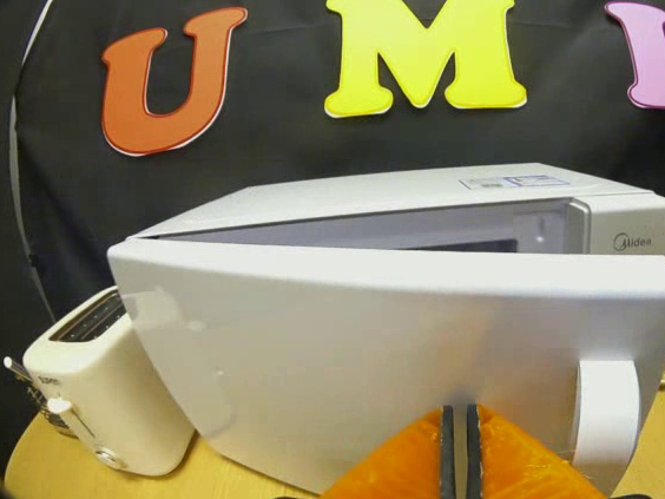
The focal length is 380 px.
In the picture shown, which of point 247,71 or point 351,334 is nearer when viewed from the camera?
point 351,334

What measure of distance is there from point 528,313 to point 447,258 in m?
0.04

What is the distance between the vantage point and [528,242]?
0.726 feet

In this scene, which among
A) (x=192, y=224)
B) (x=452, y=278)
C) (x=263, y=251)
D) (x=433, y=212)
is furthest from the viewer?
(x=192, y=224)

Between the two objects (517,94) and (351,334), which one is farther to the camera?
(517,94)

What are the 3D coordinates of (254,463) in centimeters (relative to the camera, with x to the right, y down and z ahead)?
(-8.2, 18.9, 26.0)

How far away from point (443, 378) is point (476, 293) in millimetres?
45

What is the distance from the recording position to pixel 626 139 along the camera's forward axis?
0.49m

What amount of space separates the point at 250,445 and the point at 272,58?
1.961ft

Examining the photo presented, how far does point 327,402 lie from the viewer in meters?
0.17

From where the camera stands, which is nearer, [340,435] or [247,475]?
[340,435]

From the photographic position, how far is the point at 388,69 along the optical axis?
55.0 centimetres

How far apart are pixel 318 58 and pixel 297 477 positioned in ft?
2.04

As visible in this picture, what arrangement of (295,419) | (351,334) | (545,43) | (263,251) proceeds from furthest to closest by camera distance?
(545,43), (295,419), (263,251), (351,334)

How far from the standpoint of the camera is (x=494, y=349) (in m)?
0.12

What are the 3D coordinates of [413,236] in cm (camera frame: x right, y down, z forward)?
(5.0, -0.9, 22.9)

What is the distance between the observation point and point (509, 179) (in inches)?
11.42

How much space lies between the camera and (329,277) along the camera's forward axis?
0.14 meters

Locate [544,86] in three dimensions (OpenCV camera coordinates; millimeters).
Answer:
(339, -329, 519)

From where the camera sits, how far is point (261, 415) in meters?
0.20

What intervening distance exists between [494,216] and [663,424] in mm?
285

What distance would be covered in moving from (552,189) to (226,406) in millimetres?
280

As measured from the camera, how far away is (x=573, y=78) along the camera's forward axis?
498mm
